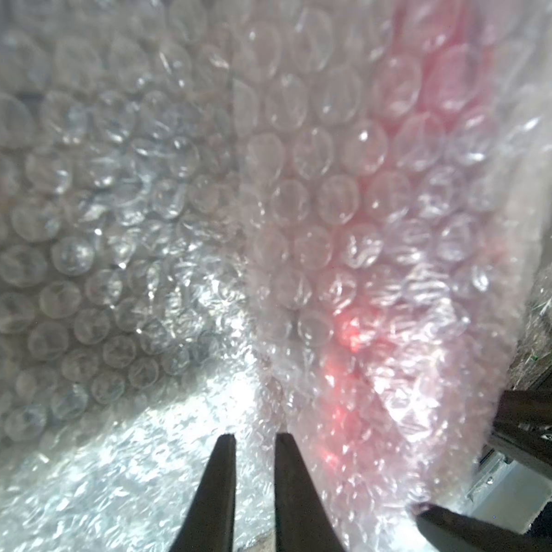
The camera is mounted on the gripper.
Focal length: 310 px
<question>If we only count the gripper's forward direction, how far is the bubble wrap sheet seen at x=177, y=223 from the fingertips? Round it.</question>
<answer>1 inch.</answer>
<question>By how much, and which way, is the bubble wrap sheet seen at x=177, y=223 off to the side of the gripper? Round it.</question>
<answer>Left: 1 inch.</answer>
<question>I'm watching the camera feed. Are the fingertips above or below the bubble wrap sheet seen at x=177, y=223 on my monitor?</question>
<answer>The fingertips appear below the bubble wrap sheet seen at x=177, y=223 in the frame.</answer>
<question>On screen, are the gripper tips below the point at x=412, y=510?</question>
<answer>No.</answer>
